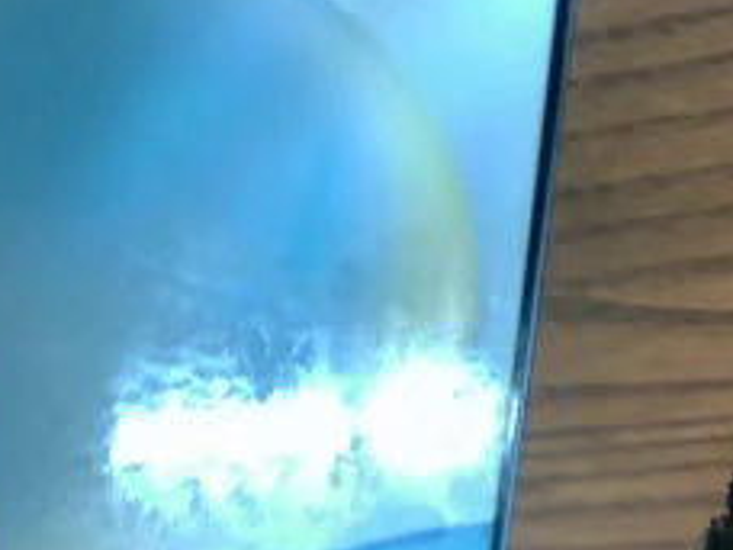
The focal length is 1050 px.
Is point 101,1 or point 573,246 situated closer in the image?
point 101,1

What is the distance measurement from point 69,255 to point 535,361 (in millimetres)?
68

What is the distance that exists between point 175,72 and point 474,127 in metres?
0.036

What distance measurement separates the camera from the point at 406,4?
118 millimetres

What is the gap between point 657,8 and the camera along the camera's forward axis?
134 mm

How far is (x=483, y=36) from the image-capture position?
4.78 inches

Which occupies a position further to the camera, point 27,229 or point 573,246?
point 573,246

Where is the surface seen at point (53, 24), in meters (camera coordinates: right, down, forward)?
(-0.035, -0.028, 0.111)

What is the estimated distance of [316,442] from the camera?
0.474 feet

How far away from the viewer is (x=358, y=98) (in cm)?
12.2

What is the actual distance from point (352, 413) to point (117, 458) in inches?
1.26

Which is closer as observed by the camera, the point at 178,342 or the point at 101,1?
the point at 101,1

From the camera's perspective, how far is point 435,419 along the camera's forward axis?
14.6cm

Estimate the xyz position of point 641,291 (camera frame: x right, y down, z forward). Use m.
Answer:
(0.038, 0.002, 0.153)

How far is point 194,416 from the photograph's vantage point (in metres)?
0.139

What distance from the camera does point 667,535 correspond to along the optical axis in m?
0.175

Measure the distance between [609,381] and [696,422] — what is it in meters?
0.016

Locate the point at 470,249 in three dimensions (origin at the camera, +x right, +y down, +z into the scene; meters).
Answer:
(0.013, -0.003, 0.135)

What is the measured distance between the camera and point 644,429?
0.538ft
